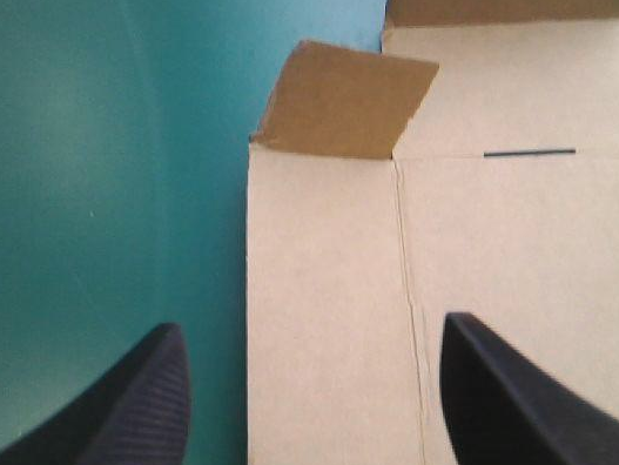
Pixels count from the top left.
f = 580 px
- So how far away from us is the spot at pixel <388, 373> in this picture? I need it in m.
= 0.347
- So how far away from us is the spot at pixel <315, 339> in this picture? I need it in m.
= 0.344
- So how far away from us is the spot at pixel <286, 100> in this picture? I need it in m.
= 0.332
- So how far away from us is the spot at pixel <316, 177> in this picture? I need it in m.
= 0.374
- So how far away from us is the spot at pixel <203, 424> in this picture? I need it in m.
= 0.343
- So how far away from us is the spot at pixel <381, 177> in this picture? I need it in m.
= 0.385
